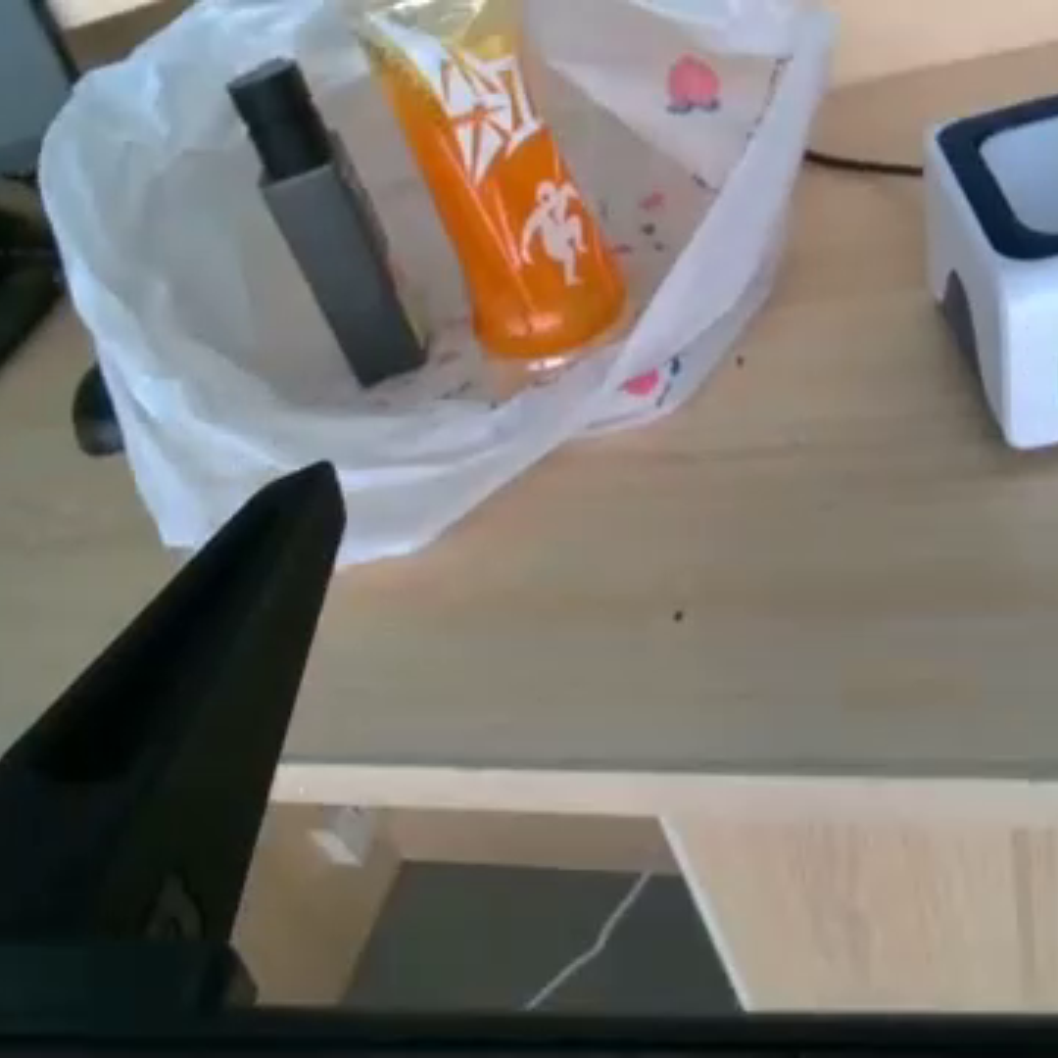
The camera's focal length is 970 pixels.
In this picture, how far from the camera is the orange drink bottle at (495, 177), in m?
0.355 m.
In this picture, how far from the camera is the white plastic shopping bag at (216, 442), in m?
0.357 m.
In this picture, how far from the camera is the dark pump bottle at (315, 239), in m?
0.424 m.
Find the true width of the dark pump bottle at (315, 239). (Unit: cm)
3.7 cm.
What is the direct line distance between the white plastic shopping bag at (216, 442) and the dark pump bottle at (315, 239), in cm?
11.7 cm.
